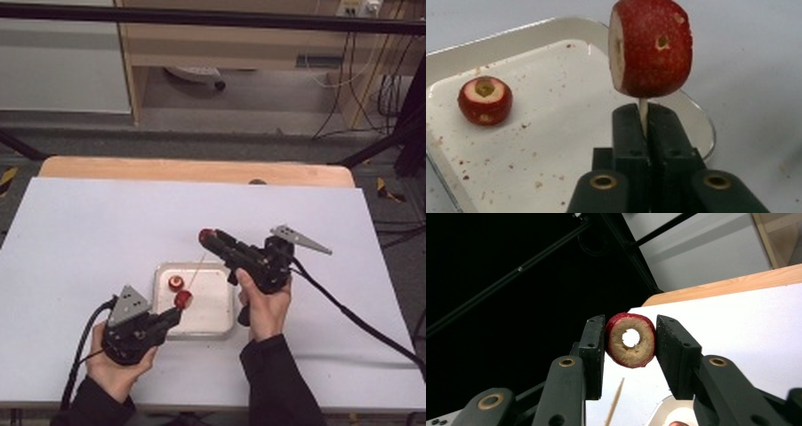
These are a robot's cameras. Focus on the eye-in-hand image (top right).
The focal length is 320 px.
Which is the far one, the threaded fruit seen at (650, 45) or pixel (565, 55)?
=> Pixel (565, 55).
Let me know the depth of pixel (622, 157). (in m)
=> 0.074 meters.
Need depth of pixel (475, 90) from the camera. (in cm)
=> 17.9 centimeters.
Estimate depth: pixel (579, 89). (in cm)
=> 22.1 centimeters.
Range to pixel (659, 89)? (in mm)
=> 81 millimeters.
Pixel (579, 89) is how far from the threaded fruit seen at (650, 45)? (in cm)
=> 15.0 centimeters.
